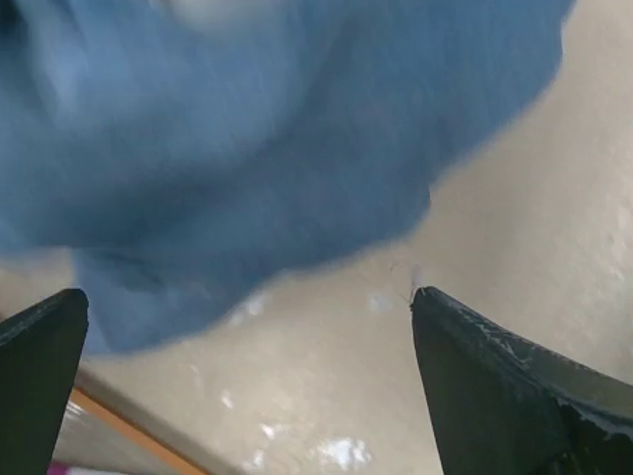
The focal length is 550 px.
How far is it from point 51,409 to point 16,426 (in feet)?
0.059

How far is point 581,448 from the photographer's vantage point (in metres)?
0.073

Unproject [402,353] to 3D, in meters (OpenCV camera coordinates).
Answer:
(0.061, 0.083, 0.404)

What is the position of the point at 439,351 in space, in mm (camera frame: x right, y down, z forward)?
(28, 26, 130)

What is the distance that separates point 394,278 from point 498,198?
0.096 metres

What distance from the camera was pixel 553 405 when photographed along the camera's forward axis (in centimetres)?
7.9

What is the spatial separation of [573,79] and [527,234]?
0.120 metres

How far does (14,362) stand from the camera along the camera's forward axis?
10.4cm

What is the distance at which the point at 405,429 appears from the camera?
1.313ft

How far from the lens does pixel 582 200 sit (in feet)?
1.318

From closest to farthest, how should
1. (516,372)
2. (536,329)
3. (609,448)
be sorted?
(609,448) < (516,372) < (536,329)

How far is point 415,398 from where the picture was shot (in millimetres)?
401

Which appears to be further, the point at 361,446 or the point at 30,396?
the point at 361,446

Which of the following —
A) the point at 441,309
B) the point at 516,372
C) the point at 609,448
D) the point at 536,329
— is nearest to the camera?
the point at 609,448

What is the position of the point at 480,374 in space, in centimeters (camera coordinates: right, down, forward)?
(3.0, 2.5, 10.5)

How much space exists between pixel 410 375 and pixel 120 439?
0.224m

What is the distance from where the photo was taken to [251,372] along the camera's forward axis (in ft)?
1.350

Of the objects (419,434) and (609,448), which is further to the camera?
(419,434)

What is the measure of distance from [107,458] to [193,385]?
0.087 meters

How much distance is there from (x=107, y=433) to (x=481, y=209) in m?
0.328

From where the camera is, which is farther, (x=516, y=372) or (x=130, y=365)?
(x=130, y=365)

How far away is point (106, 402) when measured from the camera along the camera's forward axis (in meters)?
0.418

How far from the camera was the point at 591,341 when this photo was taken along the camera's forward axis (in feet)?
1.296
